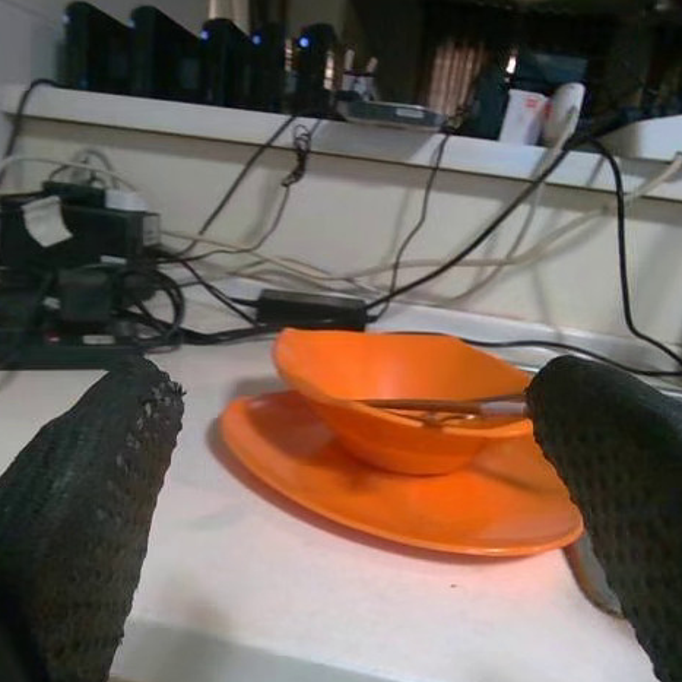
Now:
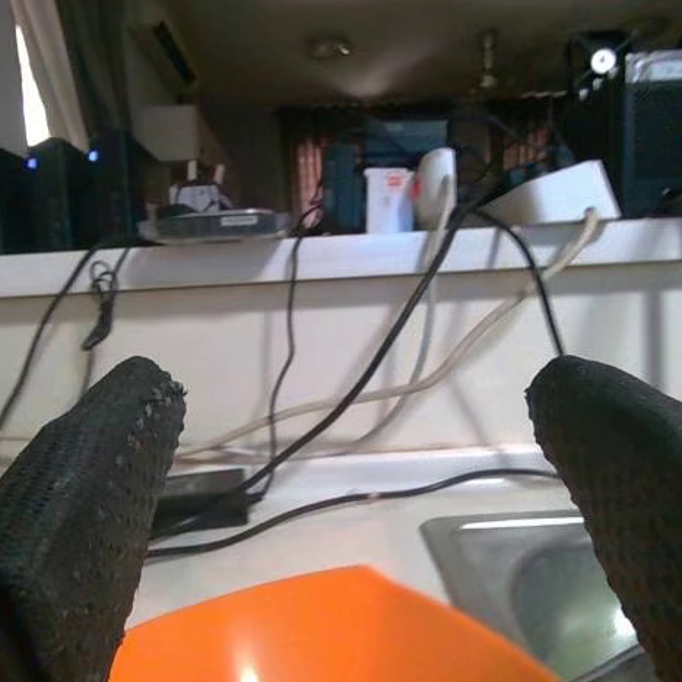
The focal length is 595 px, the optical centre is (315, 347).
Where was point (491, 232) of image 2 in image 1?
[596, 158]
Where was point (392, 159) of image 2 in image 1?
[534, 85]
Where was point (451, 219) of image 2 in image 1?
[568, 142]
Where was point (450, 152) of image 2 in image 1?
[582, 87]
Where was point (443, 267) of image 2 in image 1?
[550, 179]
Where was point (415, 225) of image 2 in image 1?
[538, 141]
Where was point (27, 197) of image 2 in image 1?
[246, 65]
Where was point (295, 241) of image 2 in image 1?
[444, 137]
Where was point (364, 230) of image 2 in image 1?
[497, 138]
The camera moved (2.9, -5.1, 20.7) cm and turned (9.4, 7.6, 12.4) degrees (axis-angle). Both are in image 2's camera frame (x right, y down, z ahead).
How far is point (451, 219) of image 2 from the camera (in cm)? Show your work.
Match in image 1: (568, 142)
Lens distortion: small
With the camera's turn undone = (568, 142) rotated by (-9.4, -7.6, -12.4) degrees = (436, 215)
Disparity in x = 436 - 451 = -15 px
Pixels from centre = 436 - 315 = 121 px
Depth = (focal length · move right - pixels from centre · move ahead) / disparity = (595 · 2.9 - 121 · 20.7) / (-15) = (1725.5 - 2504.7) / (-15) = -779.2 / (-15) = 51.9 cm
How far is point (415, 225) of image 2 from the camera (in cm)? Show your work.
Match in image 1: (538, 141)
Lens distortion: small
With the camera's turn undone = (538, 141) rotated by (-9.4, -7.6, -12.4) degrees = (410, 219)
Disparity in y = 219 - 225 = -6 px, too small to triangulate
Depth by eye ≈ 56.3 cm
